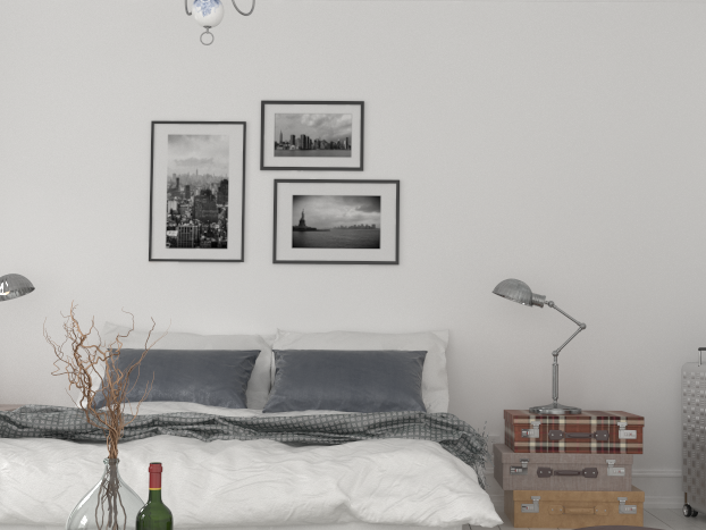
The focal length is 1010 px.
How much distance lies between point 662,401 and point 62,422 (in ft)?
11.0

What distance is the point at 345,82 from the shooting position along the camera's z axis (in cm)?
585

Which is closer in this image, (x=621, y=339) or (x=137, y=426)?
(x=137, y=426)

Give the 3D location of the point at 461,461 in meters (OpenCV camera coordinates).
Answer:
(0.39, 0.70, 3.57)

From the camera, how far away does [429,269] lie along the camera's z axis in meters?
5.74

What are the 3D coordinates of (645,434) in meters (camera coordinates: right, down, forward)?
(1.65, 0.96, 5.60)

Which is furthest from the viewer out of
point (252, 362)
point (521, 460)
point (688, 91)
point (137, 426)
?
point (688, 91)

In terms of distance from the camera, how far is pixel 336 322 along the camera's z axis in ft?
18.8

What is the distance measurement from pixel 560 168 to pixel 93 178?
2.68 meters

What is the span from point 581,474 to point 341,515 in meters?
1.93

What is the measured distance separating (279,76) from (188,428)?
2.65m

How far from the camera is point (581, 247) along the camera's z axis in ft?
18.7

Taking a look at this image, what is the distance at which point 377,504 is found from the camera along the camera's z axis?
3303 mm

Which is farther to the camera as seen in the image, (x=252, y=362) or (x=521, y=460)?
(x=252, y=362)

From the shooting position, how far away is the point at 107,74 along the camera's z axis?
233 inches

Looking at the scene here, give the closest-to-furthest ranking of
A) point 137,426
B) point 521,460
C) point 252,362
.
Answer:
point 137,426 → point 521,460 → point 252,362

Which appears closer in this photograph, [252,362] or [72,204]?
[252,362]

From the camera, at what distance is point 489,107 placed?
5799 mm

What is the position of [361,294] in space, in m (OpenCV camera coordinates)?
(0.05, 0.17, 5.74)

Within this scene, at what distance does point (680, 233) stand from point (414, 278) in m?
1.54

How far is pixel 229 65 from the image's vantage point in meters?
5.89

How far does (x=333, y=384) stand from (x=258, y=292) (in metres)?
0.97

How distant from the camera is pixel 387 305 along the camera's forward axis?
5730 mm
